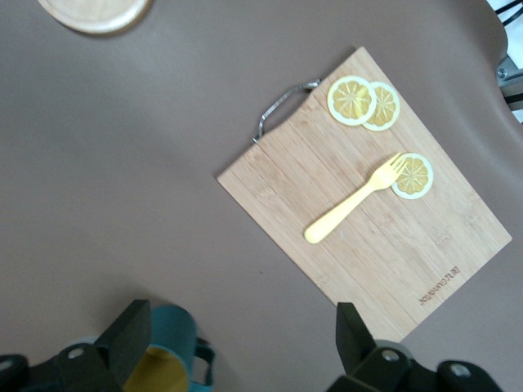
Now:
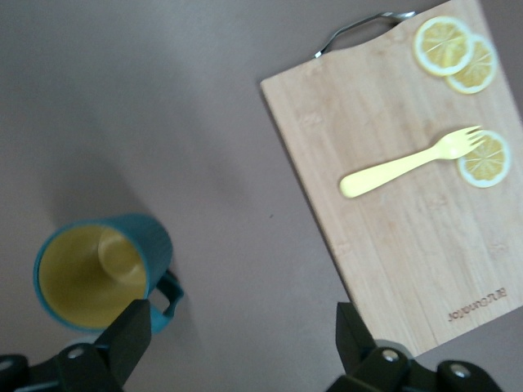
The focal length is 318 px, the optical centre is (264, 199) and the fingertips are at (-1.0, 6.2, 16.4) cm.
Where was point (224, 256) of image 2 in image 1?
[237, 313]
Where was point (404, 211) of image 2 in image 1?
[361, 236]
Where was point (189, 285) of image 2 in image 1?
[218, 344]
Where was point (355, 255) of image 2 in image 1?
[333, 282]
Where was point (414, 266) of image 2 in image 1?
[382, 274]
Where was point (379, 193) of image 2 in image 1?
[337, 231]
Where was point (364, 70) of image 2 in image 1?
[295, 141]
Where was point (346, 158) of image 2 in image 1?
[303, 213]
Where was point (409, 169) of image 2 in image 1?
[355, 205]
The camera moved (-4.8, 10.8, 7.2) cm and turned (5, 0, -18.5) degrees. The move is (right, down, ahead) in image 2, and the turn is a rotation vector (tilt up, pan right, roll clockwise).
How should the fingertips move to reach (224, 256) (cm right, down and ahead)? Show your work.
Same point in image 1: (237, 313)
Lens distortion: small
With the camera's turn undone = (237, 313) rotated by (-5, 0, 18.5) degrees = (196, 330)
Shift in y = 330 - 256 = 74 px
Pixels from centre = 330 - 199 = 131 px
Depth = (focal length * move down - pixels from centre * move ahead) / shift = (318 * 10.8 - 131 * 7.2) / 74 = (3434.4 - 943.2) / 74 = 2491.2 / 74 = 33.7 cm
Right of the camera = (x - centre x) * depth / focal length = (224 - 264) * 33.7 / 318 = -4.2 cm
Down from the camera = (y - centre y) * depth / focal length = (256 - 199) * 33.7 / 318 = 6.0 cm
Offset = (right, down, depth) - fingertips = (-4.2, 6.0, 33.7) - (-1.0, 6.2, 16.4) = (-3.2, -0.2, 17.3) cm
Would closing now pinch that exact spot? no
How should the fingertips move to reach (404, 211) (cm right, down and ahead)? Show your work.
Same point in image 1: (361, 236)
Lens distortion: small
With the camera's turn undone = (361, 236) rotated by (-5, 0, 18.5) degrees = (341, 294)
Shift in y = 294 - 211 = 83 px
Pixels from centre = 294 - 199 = 95 px
Depth = (focal length * move down - pixels from centre * move ahead) / shift = (318 * 10.8 - 95 * 7.2) / 83 = (3434.4 - 684) / 83 = 2750.4 / 83 = 33.1 cm
Right of the camera: about 14.8 cm
Down from the camera: about 1.2 cm
Offset = (right, down, depth) - fingertips = (14.8, 1.2, 33.1) - (-1.0, 6.2, 16.4) = (15.8, -5.0, 16.7) cm
Would closing now pinch that exact spot? no
